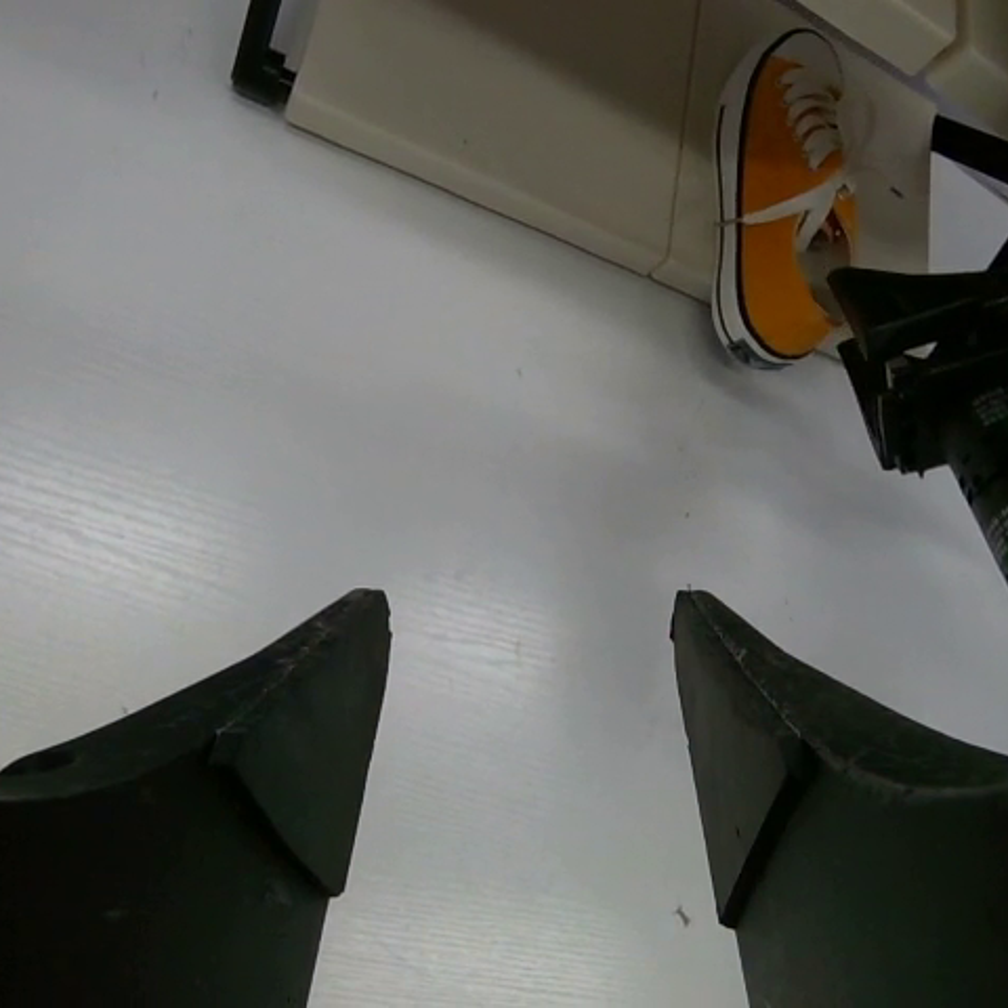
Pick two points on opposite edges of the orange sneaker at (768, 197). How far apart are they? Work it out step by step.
True size ≈ 8.0 cm
Opposite edges: (719, 196), (854, 200)
Size in pixels = √((854 - 719)² + (200 - 196)²) = 135 px
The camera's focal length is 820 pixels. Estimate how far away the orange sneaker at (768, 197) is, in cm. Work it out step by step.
Distance = focal length × true size / size in pixels = 820 × 8.0 / 135 = 48.6 cm
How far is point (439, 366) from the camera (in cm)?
45.0
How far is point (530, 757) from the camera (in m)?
0.438
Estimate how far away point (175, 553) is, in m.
0.376
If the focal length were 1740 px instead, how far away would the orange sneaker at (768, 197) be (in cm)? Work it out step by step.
Distance = focal length × true size / size in pixels = 1740 × 8.0 / 135 = 103.1 cm
